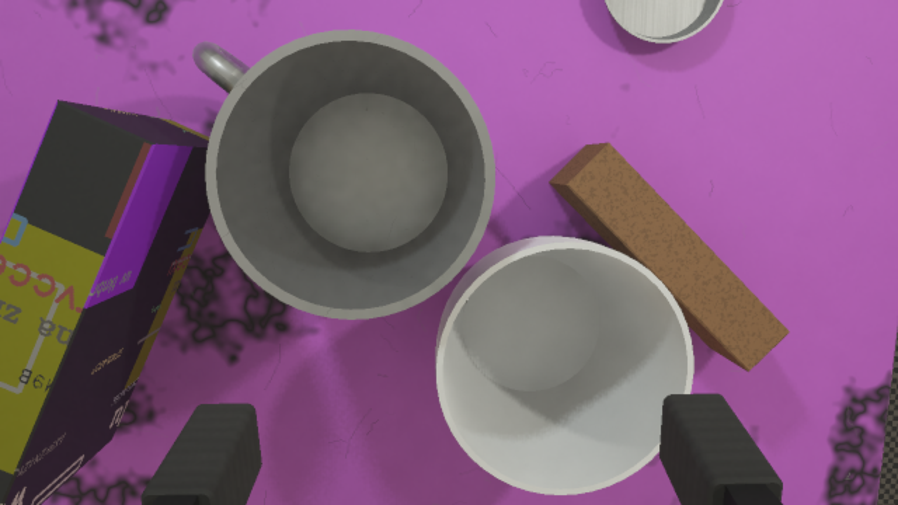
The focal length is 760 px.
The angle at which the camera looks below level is 83°.
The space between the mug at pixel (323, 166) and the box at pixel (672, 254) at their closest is 4.0 cm.
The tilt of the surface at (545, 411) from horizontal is 74°.
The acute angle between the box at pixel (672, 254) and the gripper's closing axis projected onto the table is 46°.
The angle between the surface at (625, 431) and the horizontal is 87°.
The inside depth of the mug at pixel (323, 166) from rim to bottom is 9.8 cm.
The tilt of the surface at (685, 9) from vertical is 90°.
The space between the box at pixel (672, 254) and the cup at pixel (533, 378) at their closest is 0.7 cm.
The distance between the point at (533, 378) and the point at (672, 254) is 9.2 cm.
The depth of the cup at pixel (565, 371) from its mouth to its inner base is 8.2 cm.
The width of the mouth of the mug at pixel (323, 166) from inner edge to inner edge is 8.9 cm.
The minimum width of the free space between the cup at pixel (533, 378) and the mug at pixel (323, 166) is 1.0 cm.
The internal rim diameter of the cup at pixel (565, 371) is 9.1 cm.
